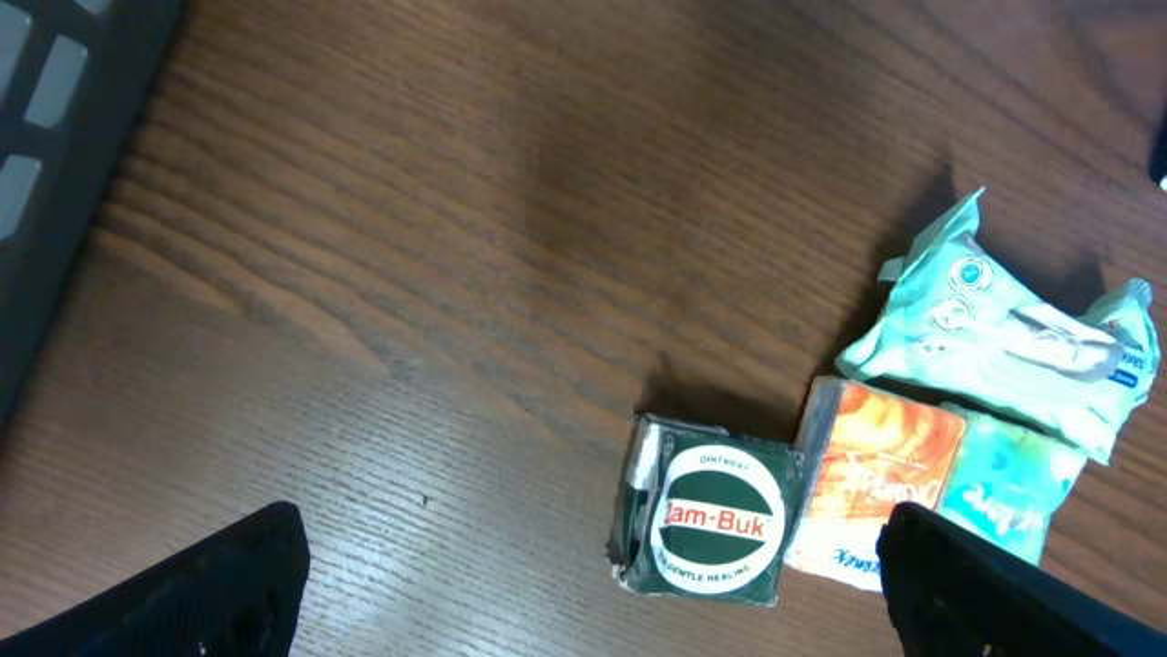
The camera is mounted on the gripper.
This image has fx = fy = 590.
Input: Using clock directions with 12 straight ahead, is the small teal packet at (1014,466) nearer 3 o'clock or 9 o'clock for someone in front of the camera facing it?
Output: 9 o'clock.
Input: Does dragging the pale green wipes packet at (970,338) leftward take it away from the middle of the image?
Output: No.
